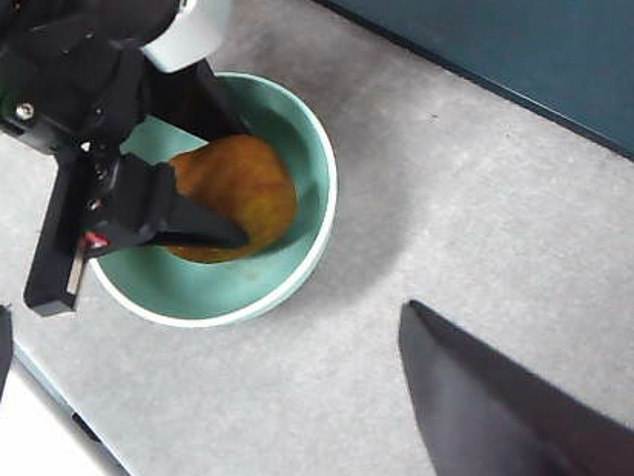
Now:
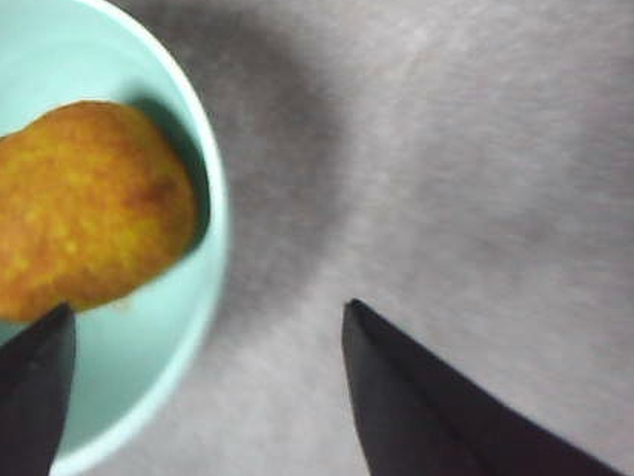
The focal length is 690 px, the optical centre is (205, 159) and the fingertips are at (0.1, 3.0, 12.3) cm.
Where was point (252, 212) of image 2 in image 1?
[342, 239]
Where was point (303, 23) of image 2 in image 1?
[394, 136]
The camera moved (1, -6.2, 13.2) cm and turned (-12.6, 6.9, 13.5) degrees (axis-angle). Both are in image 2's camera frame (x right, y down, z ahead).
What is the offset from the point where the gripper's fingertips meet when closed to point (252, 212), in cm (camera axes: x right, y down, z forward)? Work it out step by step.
Same point in image 1: (342, 239)
Lens distortion: small
With the camera's turn undone = (342, 239) rotated by (12.6, -6.9, -13.5) degrees = (255, 64)
Parallax in y = 64 - 212 = -148 px
Pixels from centre = 64 - 159 = -95 px
Depth = (focal length * move down - pixels from centre * move ahead) / parallax = (690 * (-6.2) - (-95) * 13.2) / (-148) = (-4278 - (-1254)) / (-148) = -3024 / (-148) = 20.4 cm
Right of the camera = (x - centre x) * depth / focal length = (252 - 205) * 20.4 / 690 = 1.4 cm
Down from the camera = (y - centre y) * depth / focal length = (212 - 159) * 20.4 / 690 = 1.6 cm
From the fingertips = (right, down, depth) - fingertips = (1.4, 1.6, 20.4) - (0.1, 3.0, 12.3) = (1.3, -1.4, 8.1) cm
Would closing now pinch that exact spot? no
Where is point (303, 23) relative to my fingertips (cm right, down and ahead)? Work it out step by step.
Same point in image 1: (394, 136)
Lens distortion: small
With the camera's turn undone = (394, 136) rotated by (12.6, -6.9, -13.5) degrees = (284, -51)
Parallax in y = -51 - 23 = -74 px
Pixels from centre = -51 - 159 = -210 px
Depth = (focal length * move down - pixels from centre * move ahead) / parallax = (690 * (-6.2) - (-210) * 13.2) / (-74) = (-4278 - (-2772)) / (-74) = -1506 / (-74) = 20.4 cm
Right of the camera = (x - centre x) * depth / focal length = (303 - 205) * 20.4 / 690 = 2.9 cm
Down from the camera = (y - centre y) * depth / focal length = (23 - 159) * 20.4 / 690 = -4.0 cm
From the fingertips = (right, down, depth) - fingertips = (2.9, -4.0, 20.4) - (0.1, 3.0, 12.3) = (2.8, -7.0, 8.1) cm
Would closing now pinch that exact spot? no
